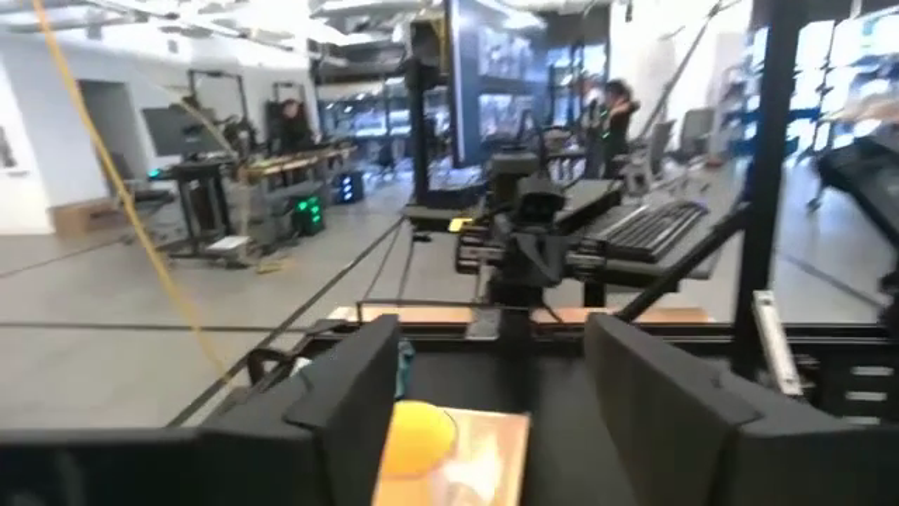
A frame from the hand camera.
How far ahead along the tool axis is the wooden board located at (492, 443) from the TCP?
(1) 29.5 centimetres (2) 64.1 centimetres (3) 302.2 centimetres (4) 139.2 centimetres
1
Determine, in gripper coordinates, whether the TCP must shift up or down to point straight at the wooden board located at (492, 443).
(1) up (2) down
2
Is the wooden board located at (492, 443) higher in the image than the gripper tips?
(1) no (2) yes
1
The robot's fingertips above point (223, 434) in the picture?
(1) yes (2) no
1
